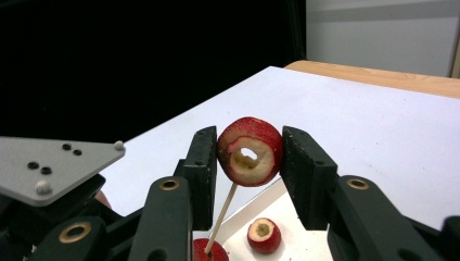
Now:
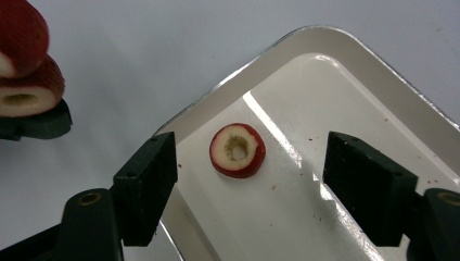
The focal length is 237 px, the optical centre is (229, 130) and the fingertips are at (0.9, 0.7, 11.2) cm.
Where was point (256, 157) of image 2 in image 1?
[274, 233]
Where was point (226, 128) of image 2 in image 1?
[255, 220]
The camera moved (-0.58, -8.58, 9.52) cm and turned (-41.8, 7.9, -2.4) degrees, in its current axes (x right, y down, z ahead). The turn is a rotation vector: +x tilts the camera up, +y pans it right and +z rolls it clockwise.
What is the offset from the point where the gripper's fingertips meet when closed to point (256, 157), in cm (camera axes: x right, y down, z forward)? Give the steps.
Match in image 1: (274, 233)
Lens distortion: small
With the camera's turn undone = (274, 233) rotated by (41.8, -7.9, 2.4) degrees = (238, 52)
Parallax in y = 52 - 157 = -105 px
Pixels from centre = 52 - 130 = -78 px
Depth = (focal length * move down - pixels from centre * move ahead) / parallax = (237 * (-8.58) - (-78) * 9.52) / (-105) = (-2033.46 - (-742.56)) / (-105) = -1290.9 / (-105) = 12.3 cm
Right of the camera = (x - centre x) * depth / focal length = (256 - 229) * 12.3 / 237 = 1.4 cm
Down from the camera = (y - centre y) * depth / focal length = (157 - 130) * 12.3 / 237 = 1.4 cm
From the fingertips = (right, down, depth) - fingertips = (1.4, 1.4, 12.3) - (0.9, 0.7, 11.2) = (0.5, 0.7, 1.1) cm
If I closed now, would that point be between the fingertips? maybe
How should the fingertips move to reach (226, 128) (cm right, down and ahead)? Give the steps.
Match in image 1: (255, 220)
Lens distortion: small
With the camera's turn undone = (255, 220) rotated by (41.8, -7.9, 2.4) degrees = (221, 39)
Parallax in y = 39 - 128 = -89 px
Pixels from centre = 39 - 130 = -91 px
Depth = (focal length * move down - pixels from centre * move ahead) / parallax = (237 * (-8.58) - (-91) * 9.52) / (-89) = (-2033.46 - (-866.32)) / (-89) = -1167.14 / (-89) = 13.1 cm
Right of the camera = (x - centre x) * depth / focal length = (226 - 229) * 13.1 / 237 = -0.2 cm
Down from the camera = (y - centre y) * depth / focal length = (128 - 130) * 13.1 / 237 = -0.1 cm
From the fingertips = (right, down, depth) - fingertips = (-0.2, -0.1, 13.1) - (0.9, 0.7, 11.2) = (-1.1, -0.8, 1.9) cm
If I closed now, would that point be between the fingertips? no
